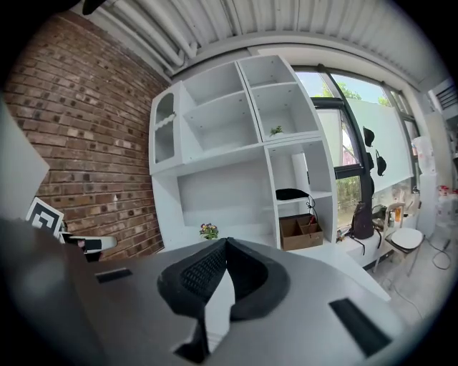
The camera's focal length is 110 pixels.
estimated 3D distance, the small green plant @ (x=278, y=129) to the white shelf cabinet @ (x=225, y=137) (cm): 37.1
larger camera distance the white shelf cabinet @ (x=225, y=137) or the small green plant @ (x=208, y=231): white shelf cabinet
